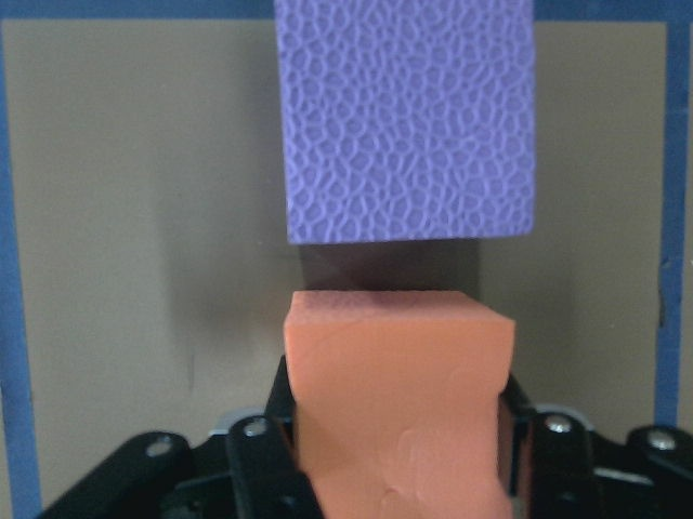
As seen in the photo, which lies farther from the camera: pixel <604, 249> or the purple block seen at <409, 120>?
pixel <604, 249>

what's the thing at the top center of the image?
a purple textured block

i need the depth for the orange block seen at <394, 400>
A rough figure will do. Don't use digits.
thirteen centimetres

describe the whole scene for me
A black gripper holds an orange block at the bottom of the view. A purple block with a bumpy, pebbled texture is just beyond it at the top. The surface underneath is plain grey-tan with strips of blue tape along the edges.

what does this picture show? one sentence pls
A gripper holding an orange block near a textured purple block, over a grey-tan surface edged with blue tape.

